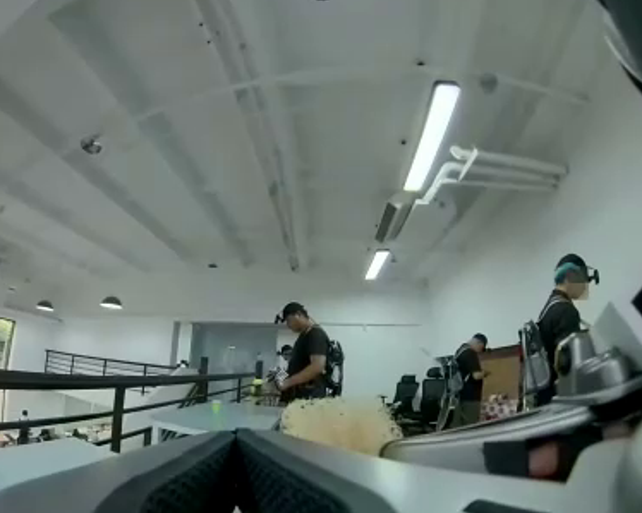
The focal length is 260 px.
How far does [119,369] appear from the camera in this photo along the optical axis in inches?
159.67

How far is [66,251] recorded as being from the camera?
12.515 feet

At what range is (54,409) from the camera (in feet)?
10.01

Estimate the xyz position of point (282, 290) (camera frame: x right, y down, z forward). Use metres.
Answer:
(-0.837, 0.753, 5.730)

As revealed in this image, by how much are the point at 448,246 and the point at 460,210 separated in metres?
1.06

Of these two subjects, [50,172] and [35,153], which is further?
[50,172]

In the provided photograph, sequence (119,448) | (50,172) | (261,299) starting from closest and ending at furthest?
(119,448) → (50,172) → (261,299)

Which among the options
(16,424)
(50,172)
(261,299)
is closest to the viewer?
(16,424)

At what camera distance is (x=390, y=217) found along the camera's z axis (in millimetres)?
3054

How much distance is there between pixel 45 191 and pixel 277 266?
4803 millimetres

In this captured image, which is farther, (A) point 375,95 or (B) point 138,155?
(B) point 138,155

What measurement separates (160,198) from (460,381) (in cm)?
492.4

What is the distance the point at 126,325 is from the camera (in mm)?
4530

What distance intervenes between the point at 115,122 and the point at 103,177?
1.18 meters

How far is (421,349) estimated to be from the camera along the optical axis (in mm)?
5446

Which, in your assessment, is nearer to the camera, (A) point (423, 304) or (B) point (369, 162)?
(B) point (369, 162)

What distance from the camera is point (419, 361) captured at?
5360mm

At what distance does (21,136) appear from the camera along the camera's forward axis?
5.582 feet

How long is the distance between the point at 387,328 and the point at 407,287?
1052mm

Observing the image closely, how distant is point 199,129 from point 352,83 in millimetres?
1628

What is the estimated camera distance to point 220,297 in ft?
17.95

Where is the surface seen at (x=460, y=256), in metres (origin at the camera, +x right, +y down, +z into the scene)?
(2.559, -0.062, 4.825)

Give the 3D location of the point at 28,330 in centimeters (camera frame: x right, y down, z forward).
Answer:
(-655.0, 142.5, 325.8)
